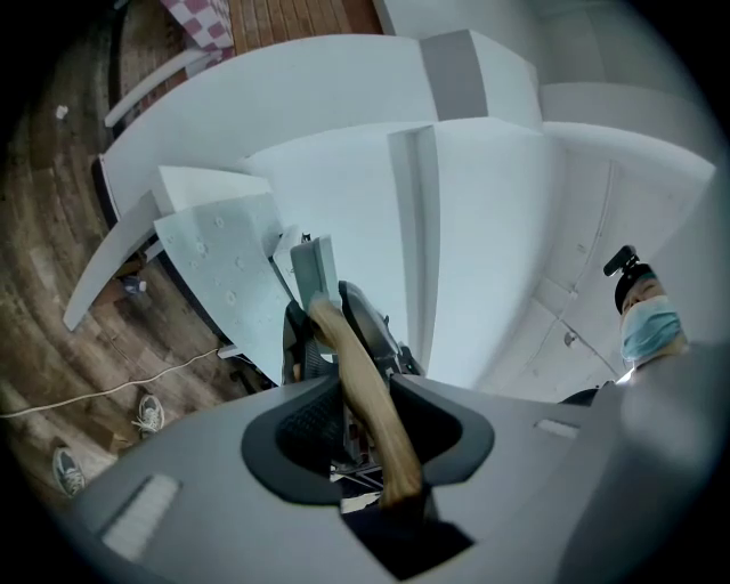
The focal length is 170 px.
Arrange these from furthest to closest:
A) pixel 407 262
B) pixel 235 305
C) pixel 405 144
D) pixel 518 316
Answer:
pixel 518 316 → pixel 407 262 → pixel 405 144 → pixel 235 305

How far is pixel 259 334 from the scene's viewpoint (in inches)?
10.29

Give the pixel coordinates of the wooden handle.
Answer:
(366,388)

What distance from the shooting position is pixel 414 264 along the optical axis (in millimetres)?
1035

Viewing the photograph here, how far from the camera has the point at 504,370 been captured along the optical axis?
236.8 centimetres

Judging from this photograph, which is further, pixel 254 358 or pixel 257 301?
pixel 257 301

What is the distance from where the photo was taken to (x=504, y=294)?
4.239 feet

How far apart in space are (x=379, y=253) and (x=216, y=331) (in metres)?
1.10

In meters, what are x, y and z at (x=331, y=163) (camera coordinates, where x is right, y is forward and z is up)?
(-0.146, 0.629, 0.546)

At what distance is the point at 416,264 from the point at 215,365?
1.38 m

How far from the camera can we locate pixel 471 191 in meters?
0.70

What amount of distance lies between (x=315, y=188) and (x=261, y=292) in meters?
0.57

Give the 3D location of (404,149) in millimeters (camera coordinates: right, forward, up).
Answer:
(182, 661, 662)

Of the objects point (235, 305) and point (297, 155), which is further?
point (297, 155)

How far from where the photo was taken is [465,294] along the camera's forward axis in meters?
1.11

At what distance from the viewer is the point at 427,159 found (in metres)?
0.64

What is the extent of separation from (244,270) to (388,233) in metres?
0.75

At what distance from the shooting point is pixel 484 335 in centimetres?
159.3
